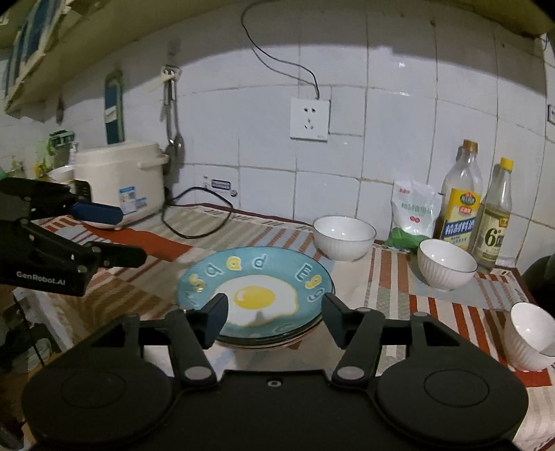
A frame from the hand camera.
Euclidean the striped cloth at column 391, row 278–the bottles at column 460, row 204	20.8 cm
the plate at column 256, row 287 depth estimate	35.2 cm
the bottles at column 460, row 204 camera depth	40.2 cm
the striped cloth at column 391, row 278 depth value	41.5 cm
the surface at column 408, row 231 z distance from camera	48.2 cm
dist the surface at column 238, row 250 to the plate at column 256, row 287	8.0 cm
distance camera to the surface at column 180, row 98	61.6 cm
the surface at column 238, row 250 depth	40.5 cm
